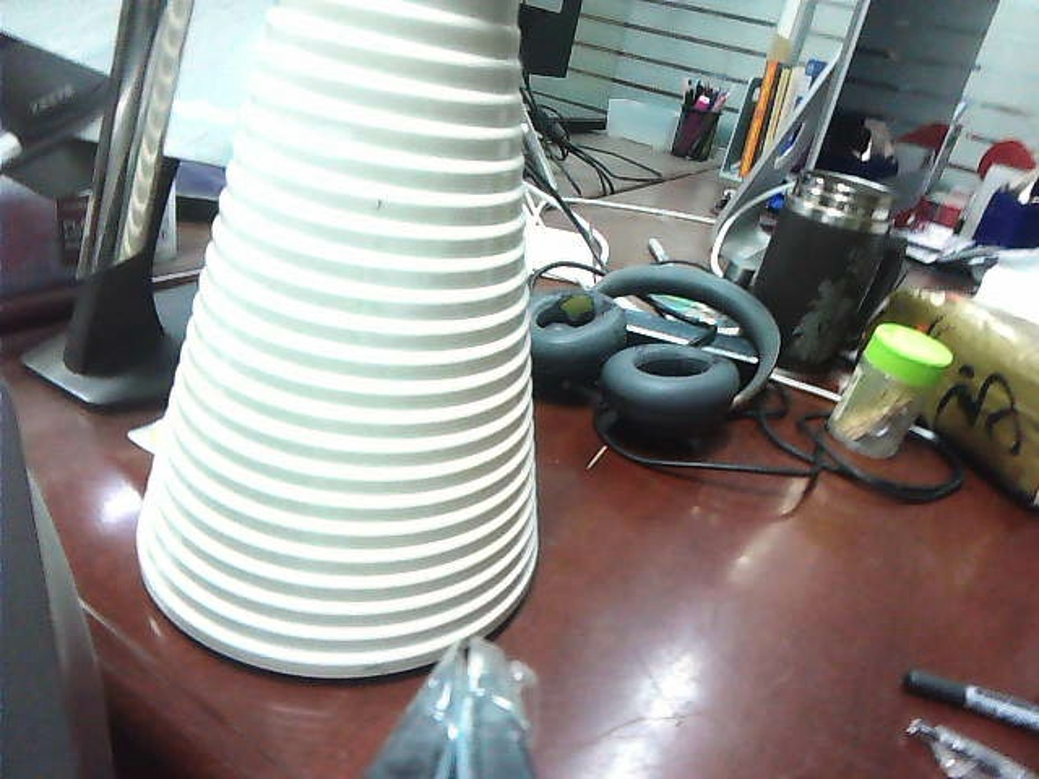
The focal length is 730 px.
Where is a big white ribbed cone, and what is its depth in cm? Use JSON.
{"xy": [359, 359], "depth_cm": 23.6}
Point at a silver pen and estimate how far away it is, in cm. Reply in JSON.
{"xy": [966, 752], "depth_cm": 29.0}
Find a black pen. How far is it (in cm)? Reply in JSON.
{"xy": [974, 700], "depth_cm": 30.7}
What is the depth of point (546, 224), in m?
0.882
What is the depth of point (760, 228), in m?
1.022
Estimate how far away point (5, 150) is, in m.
0.367
